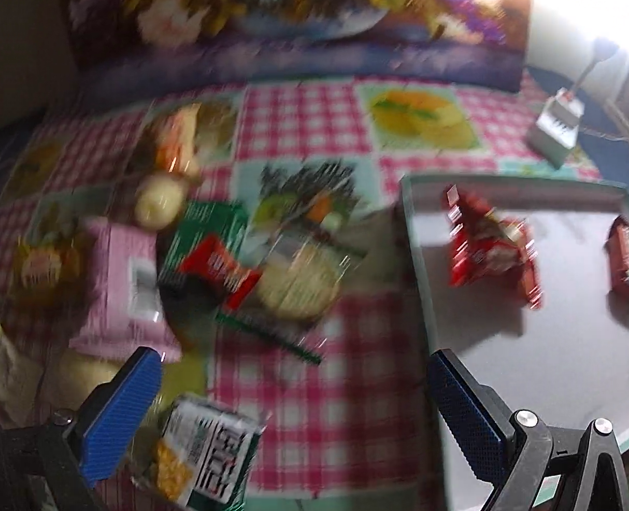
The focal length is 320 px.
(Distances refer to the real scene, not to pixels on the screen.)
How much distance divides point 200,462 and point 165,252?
138 mm

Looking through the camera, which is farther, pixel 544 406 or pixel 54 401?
pixel 544 406

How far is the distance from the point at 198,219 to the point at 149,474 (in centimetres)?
16.4

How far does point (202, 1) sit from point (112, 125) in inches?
7.30

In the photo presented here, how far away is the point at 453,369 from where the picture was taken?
9.1 centimetres

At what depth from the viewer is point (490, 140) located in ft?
0.899

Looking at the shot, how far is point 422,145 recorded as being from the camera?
26.8cm

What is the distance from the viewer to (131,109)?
1.062 feet

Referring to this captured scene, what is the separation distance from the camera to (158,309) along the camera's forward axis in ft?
0.542

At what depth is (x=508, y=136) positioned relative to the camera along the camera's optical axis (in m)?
0.280

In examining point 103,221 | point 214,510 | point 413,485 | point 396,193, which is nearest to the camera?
point 214,510

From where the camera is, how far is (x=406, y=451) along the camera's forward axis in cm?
15.4

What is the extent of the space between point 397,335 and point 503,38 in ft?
1.226

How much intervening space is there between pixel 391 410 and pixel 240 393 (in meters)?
0.090

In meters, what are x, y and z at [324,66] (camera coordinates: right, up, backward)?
(0.015, 0.215, -0.317)

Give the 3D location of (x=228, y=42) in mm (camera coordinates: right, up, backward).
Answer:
(-92, 239, -288)

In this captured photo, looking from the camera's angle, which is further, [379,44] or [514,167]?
[379,44]

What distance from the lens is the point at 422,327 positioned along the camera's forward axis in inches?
7.49

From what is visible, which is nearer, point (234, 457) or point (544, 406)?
point (234, 457)

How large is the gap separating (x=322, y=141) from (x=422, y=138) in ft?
0.314

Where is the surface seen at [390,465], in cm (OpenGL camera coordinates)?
(4.6, -12.0, -15.0)

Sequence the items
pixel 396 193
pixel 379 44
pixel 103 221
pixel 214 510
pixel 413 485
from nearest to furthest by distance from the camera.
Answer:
pixel 214 510 < pixel 413 485 < pixel 103 221 < pixel 396 193 < pixel 379 44

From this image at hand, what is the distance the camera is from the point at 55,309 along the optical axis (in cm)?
19.7
